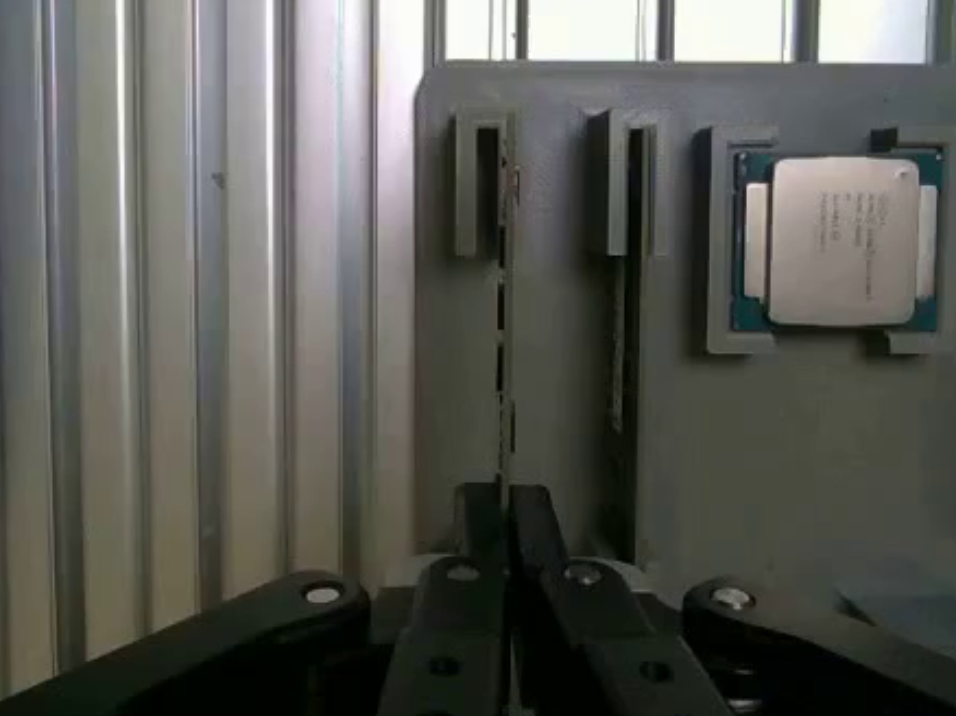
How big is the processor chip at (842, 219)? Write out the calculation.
Real size: about 4.2 cm
Edges: (842, 158), (842, 326)
Apparent size = 326 - 158 = 168 px
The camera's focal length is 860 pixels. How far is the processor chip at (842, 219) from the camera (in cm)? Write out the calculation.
Depth = focal length * real size / apparent size = 860 * 4.2 / 168 = 21.5 cm
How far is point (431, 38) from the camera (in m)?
0.23
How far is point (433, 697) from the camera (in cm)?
8.0
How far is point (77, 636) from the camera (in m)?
0.24
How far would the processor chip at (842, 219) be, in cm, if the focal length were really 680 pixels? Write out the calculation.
Depth = focal length * real size / apparent size = 680 * 4.2 / 168 = 17.0 cm
